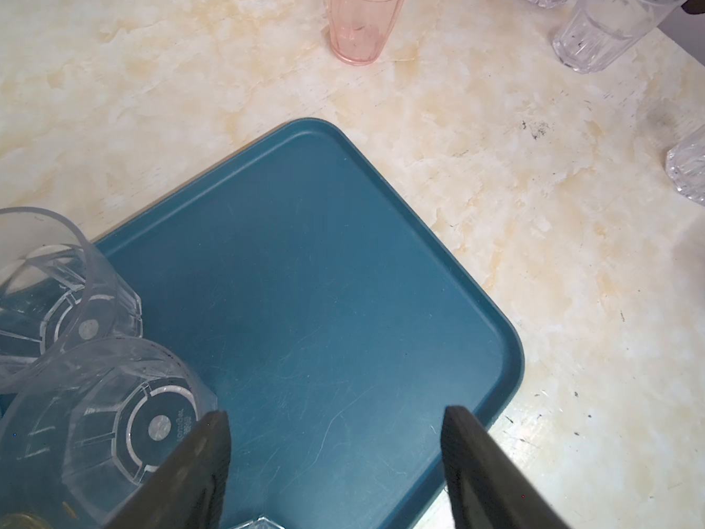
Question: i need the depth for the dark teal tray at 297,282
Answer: 27.3 cm

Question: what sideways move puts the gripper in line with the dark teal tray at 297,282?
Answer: left: 2.4 cm

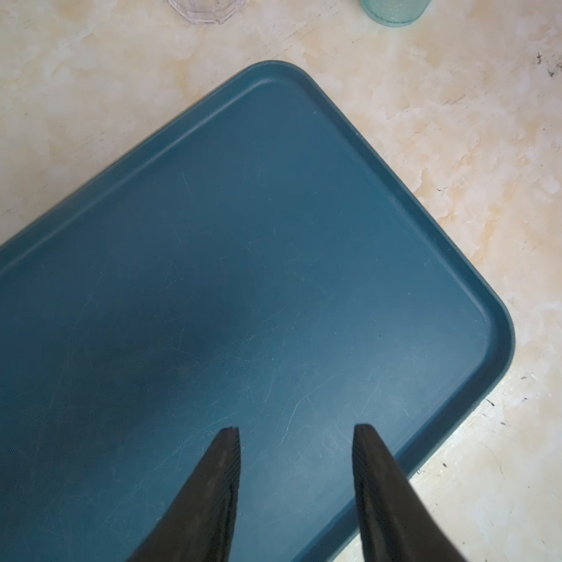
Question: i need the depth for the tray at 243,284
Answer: 21.6 cm

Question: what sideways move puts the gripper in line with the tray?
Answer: left: 3.2 cm

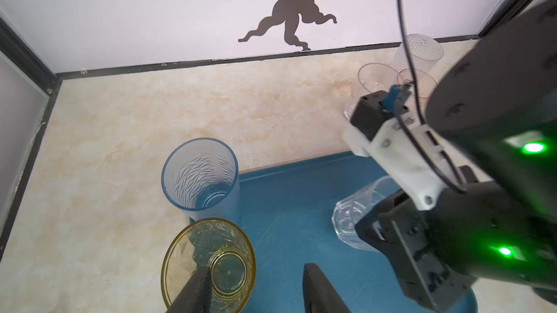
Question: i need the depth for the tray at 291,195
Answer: 36.6 cm

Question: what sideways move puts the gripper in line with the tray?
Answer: right: 6.5 cm

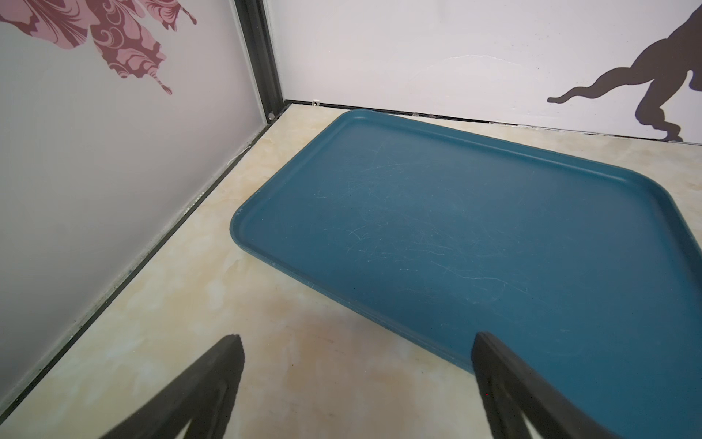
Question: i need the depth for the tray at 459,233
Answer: 23.5 cm

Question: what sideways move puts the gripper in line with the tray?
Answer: right: 10.2 cm

